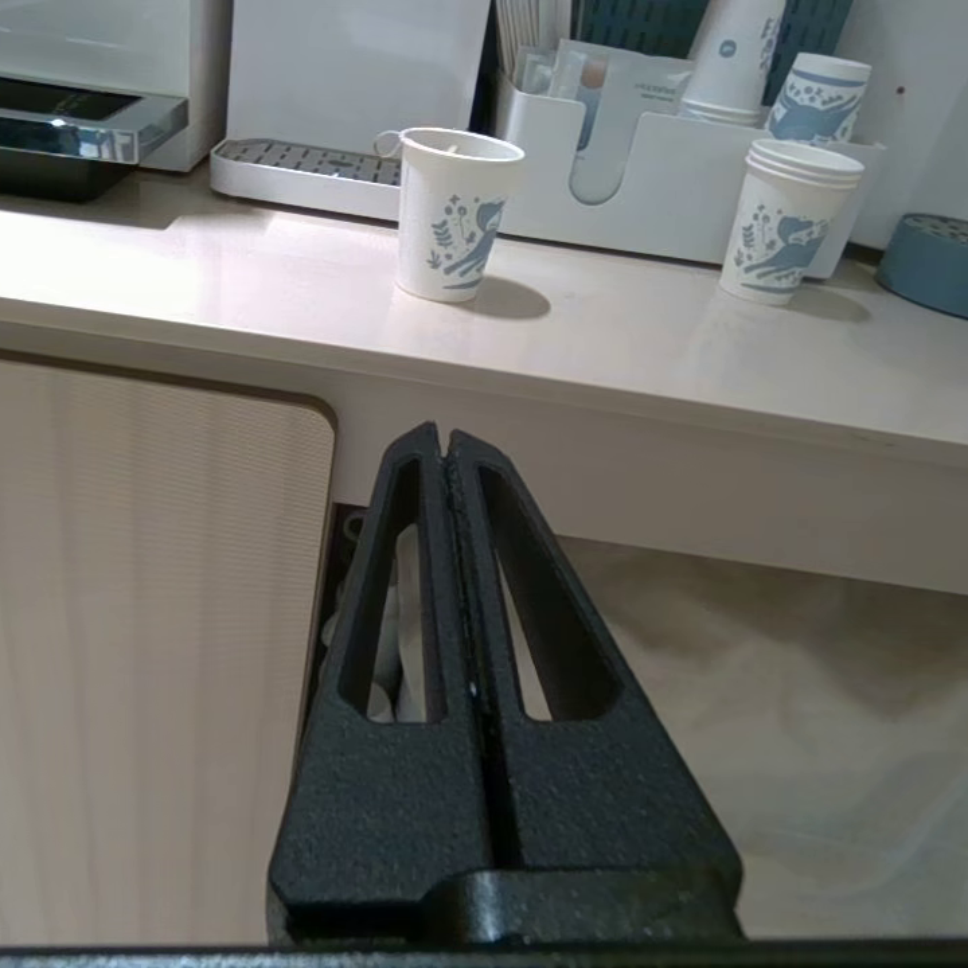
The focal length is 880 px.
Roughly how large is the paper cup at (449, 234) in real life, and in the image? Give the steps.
True span: about 10.6 cm
Edges: (440, 301), (464, 131)
Apparent span = sqrt((464 - 440)^2 + (301 - 131)^2) = 172 px
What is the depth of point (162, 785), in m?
0.67
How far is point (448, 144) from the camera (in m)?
0.54
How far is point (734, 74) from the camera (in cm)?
66.8
